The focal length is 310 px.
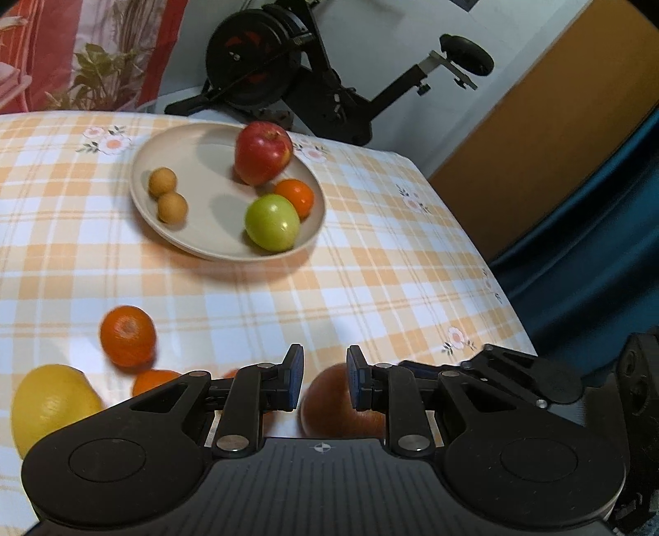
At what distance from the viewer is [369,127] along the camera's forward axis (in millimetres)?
1075

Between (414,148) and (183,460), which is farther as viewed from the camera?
(414,148)

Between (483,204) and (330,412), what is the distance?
817 mm

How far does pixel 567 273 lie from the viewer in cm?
53.6

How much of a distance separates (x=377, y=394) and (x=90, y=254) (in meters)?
0.224

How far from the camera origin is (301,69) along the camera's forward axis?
3.278 feet

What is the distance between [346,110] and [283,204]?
0.966 m

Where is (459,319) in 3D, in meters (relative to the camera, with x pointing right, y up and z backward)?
(0.169, -0.050, -0.355)

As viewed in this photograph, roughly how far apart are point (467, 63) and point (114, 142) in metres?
1.021

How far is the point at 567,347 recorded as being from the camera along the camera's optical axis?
508 mm

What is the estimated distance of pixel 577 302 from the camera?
49.0cm

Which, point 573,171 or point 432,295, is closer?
point 432,295

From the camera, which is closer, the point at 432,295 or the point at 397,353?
the point at 397,353

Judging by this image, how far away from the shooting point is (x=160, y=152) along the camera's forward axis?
0.256 m

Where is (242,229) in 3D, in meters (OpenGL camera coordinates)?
(-0.073, 0.045, -0.269)

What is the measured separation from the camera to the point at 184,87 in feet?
3.880

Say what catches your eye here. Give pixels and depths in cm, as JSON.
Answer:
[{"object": "red apple", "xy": [262, 151], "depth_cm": 26.8}, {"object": "beige plate", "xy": [185, 157], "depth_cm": 28.0}, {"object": "exercise bike", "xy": [297, 74], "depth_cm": 102.2}, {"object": "large brown apple", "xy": [330, 404], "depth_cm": 14.7}, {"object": "green apple", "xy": [272, 223], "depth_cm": 24.2}]

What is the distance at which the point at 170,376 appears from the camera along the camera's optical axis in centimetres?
15.3
